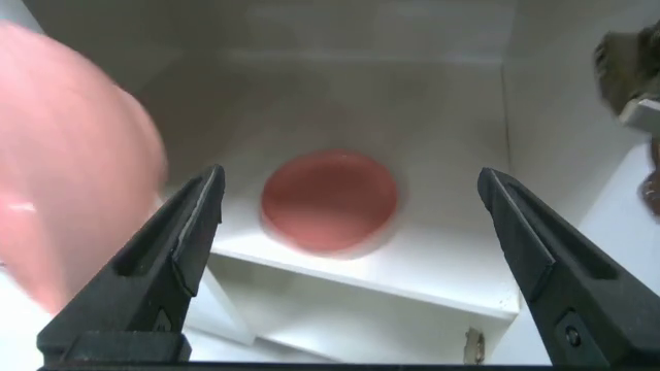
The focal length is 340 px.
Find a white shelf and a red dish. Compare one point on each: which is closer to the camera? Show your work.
White shelf: pixel (414, 269), depth ≈ 38.9 cm
Red dish: pixel (329, 201), depth ≈ 44.7 cm
Depths: 38.9 < 44.7
Closer to the camera: white shelf
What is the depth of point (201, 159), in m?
0.561
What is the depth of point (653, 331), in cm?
6.4
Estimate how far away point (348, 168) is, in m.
0.467
